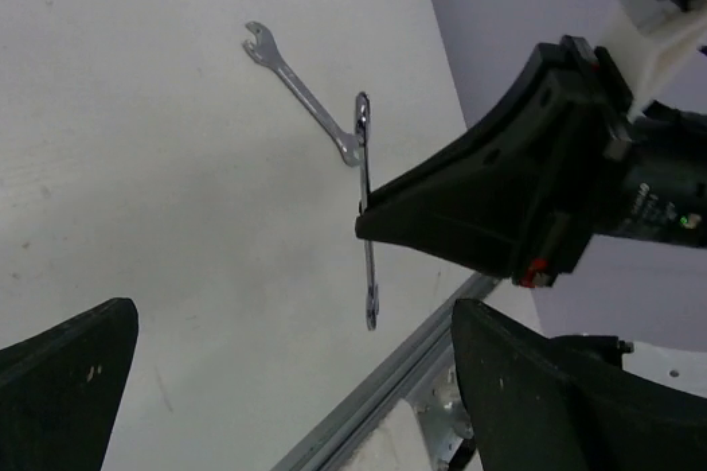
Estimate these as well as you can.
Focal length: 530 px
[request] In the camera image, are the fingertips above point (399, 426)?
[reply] Yes.
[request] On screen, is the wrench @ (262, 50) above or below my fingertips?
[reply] Above.
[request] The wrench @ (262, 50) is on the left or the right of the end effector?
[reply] Left.
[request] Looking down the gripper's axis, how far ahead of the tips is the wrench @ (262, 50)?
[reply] Around 11.7 in.
